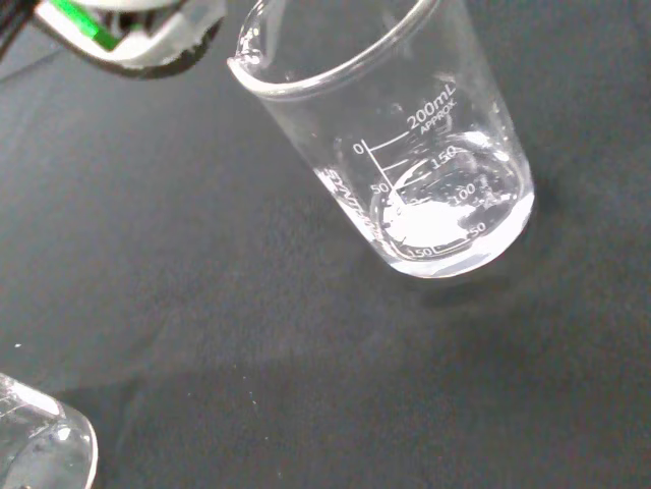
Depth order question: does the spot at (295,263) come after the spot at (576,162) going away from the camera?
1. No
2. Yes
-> 2
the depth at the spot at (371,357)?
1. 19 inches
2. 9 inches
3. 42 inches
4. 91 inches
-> 2
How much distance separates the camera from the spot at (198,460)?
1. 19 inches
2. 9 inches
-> 2
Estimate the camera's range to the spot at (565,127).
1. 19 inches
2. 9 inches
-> 2
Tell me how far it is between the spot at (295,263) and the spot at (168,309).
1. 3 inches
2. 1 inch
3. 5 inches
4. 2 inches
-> 1
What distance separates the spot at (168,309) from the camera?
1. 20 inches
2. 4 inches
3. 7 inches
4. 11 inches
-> 4
